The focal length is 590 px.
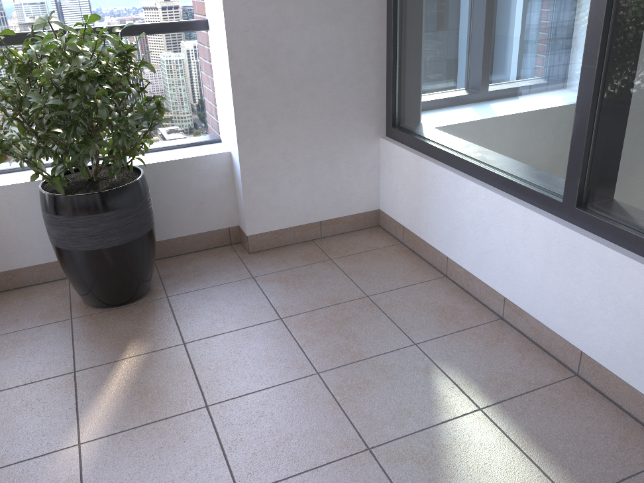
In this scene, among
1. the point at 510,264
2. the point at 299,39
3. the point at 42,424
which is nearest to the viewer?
the point at 42,424

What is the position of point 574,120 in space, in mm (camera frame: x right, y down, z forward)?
(798, -384, 1856)

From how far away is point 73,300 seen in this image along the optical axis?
2.64 metres

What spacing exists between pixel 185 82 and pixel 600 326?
7.01 ft

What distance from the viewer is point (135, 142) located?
2.50 metres

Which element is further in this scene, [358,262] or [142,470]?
[358,262]

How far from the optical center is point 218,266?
2883 mm

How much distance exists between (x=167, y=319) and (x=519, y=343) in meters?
1.41

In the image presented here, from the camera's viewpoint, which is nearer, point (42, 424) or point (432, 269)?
point (42, 424)

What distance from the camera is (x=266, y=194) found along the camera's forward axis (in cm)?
291

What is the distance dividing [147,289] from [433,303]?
1.27 meters

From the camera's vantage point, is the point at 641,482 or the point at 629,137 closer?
the point at 641,482

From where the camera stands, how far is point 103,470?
1722 millimetres

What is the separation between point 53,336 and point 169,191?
86 centimetres

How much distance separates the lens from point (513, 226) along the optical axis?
2.18m

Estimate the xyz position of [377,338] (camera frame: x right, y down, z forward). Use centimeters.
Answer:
(22, 37, 227)

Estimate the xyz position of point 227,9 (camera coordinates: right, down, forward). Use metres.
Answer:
(-0.40, -0.99, 2.51)

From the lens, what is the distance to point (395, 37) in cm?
279

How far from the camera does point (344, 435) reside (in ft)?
5.93

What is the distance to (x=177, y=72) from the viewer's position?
9.38ft

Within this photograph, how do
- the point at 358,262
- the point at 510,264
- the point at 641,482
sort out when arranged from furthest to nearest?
the point at 358,262, the point at 510,264, the point at 641,482

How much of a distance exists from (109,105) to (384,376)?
4.43 ft

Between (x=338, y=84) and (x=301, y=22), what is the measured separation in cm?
34
